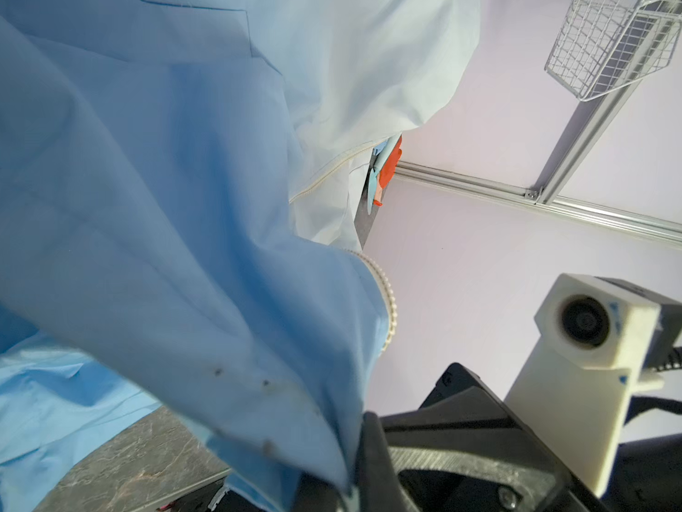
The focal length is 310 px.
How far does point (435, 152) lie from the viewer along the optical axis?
81.3 centimetres

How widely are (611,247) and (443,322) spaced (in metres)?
0.418

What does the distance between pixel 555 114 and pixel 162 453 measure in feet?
2.615

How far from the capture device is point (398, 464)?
10.9 centimetres

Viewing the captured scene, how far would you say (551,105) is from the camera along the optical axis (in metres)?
0.591

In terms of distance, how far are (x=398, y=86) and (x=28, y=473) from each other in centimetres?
40.4

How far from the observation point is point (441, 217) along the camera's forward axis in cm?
84.3

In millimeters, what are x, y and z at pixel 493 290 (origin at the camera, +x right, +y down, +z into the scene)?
(374, 78, 760)

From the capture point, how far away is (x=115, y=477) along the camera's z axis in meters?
0.268

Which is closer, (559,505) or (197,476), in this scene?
(559,505)

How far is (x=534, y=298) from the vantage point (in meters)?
0.734

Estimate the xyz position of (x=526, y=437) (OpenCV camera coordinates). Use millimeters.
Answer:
(76, 69, 127)

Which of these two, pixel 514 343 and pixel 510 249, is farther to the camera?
pixel 510 249

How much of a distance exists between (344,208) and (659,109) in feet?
1.802

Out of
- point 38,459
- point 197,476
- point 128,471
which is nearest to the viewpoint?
point 38,459

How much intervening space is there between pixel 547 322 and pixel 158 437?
34.6 cm

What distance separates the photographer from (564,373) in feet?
0.454

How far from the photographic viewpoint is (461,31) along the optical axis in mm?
315

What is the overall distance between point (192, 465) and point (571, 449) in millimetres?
389

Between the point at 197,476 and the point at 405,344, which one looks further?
the point at 405,344

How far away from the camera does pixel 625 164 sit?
2.025 ft

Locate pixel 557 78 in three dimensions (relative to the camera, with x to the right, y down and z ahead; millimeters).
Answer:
(274, -210, 393)

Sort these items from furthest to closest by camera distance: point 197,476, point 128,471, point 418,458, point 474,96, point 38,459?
1. point 474,96
2. point 197,476
3. point 128,471
4. point 38,459
5. point 418,458
